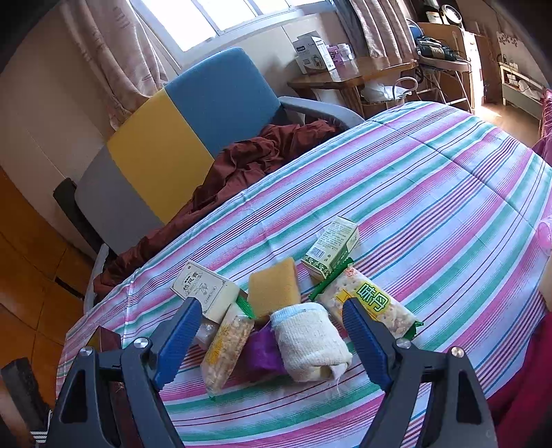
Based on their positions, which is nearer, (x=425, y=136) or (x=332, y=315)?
(x=332, y=315)

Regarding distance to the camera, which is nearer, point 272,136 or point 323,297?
point 323,297

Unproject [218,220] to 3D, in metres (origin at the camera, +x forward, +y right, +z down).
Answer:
(0.396, -0.101, -0.038)

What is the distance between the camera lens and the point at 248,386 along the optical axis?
0.618 feet

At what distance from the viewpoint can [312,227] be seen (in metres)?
0.285

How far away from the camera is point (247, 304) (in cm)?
21.6

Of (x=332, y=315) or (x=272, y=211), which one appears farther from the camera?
(x=272, y=211)

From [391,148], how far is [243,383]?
415 mm

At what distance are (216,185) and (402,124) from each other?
47.1 cm

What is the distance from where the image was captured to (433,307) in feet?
0.495

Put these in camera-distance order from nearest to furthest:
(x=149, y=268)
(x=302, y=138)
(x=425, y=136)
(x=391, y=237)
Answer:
(x=391, y=237)
(x=425, y=136)
(x=149, y=268)
(x=302, y=138)

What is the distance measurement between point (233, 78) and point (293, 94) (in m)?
0.467

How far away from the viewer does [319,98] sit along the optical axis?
100.1 cm

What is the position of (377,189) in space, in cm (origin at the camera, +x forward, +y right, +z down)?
(26.8, 15.0, -7.3)

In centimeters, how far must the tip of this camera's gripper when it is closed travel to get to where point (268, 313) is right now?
8.0

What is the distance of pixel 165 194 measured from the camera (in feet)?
2.794

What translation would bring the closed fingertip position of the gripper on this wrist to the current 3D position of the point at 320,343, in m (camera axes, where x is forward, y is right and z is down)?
(0.023, 0.038, 0.046)

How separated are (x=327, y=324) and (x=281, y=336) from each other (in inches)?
1.64

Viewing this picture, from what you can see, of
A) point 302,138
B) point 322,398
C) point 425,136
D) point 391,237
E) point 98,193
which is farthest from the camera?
point 98,193

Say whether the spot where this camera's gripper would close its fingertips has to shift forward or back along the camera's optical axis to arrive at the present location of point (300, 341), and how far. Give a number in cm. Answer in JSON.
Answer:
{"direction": "forward", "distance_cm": 2.7}

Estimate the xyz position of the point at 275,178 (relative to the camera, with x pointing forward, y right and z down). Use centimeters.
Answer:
(39.3, 0.7, -11.8)

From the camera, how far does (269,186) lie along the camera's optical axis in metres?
0.386

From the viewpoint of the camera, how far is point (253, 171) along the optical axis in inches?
21.07

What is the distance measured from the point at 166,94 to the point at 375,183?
879mm

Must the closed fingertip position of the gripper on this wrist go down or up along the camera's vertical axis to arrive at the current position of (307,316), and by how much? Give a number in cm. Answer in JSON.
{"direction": "down", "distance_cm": 2.9}

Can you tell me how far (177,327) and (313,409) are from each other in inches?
6.12

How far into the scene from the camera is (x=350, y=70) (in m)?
0.652
